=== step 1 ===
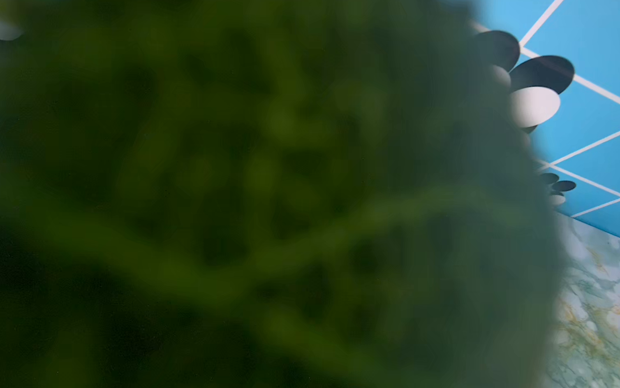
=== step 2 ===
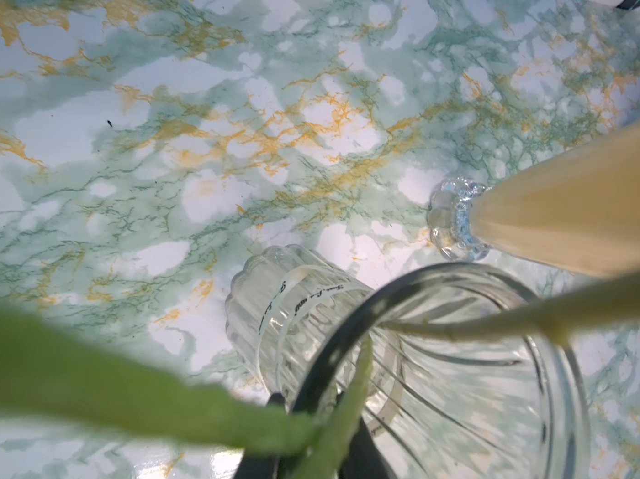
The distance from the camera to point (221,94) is 10 in.
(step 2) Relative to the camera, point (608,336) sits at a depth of 18 in.
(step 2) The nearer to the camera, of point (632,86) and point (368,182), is point (368,182).
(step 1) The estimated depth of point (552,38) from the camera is 10 in.
